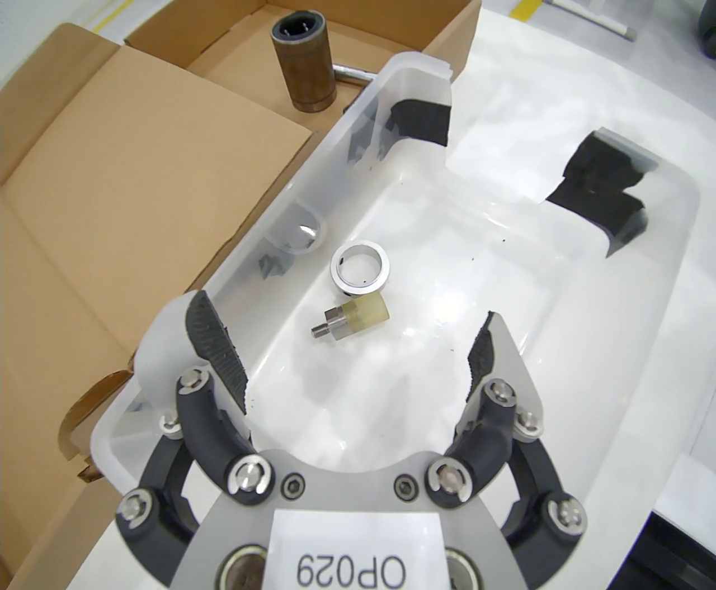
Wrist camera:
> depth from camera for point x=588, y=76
That's 26.6 cm.
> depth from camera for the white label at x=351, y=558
That's 4.5 cm.
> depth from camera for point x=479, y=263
That's 22.6 cm.
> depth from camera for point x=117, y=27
That's 43.5 cm.
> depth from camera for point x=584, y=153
That's 14.7 cm.
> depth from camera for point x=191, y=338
That's 8.9 cm.
